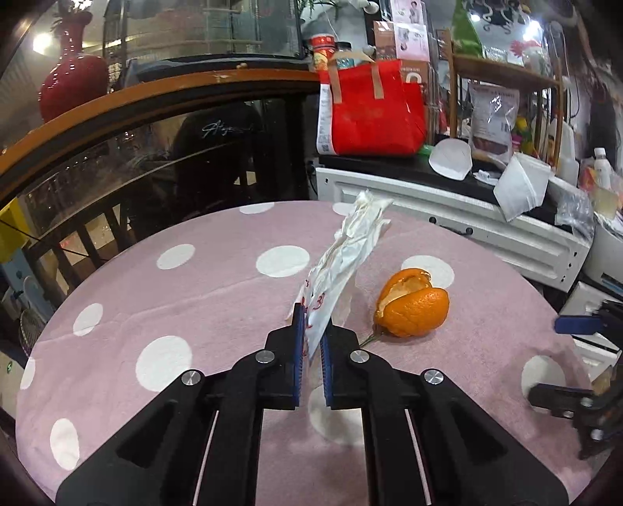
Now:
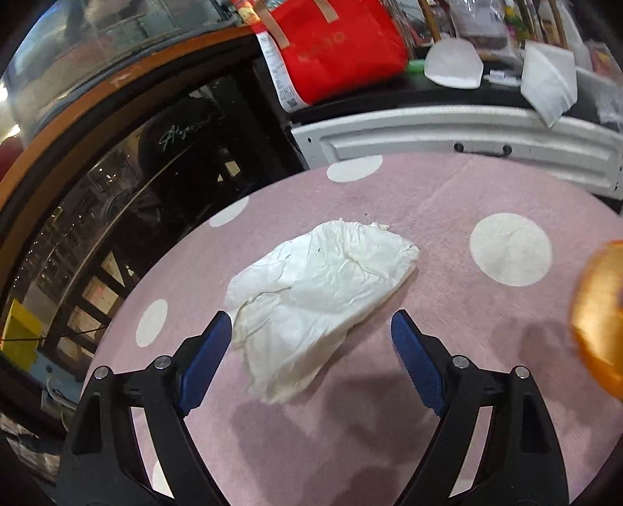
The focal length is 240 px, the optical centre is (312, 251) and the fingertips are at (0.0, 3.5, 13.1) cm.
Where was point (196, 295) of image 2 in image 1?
[221, 249]
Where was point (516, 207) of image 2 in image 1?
[442, 256]
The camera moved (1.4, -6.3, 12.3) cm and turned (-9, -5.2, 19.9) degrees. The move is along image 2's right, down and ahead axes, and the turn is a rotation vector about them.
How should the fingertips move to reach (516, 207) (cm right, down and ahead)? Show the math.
Same point in image 1: (442, 256)
Lens distortion: too large to triangulate
Depth: about 14.0 cm
Right of the camera: about 16.7 cm
Down from the camera: about -3.6 cm
From the fingertips = (right, down, depth) - fingertips = (16.7, -3.6, 14.0) - (0.0, 3.5, 13.1) = (16.7, -7.1, 0.9) cm
Between the fingers? no
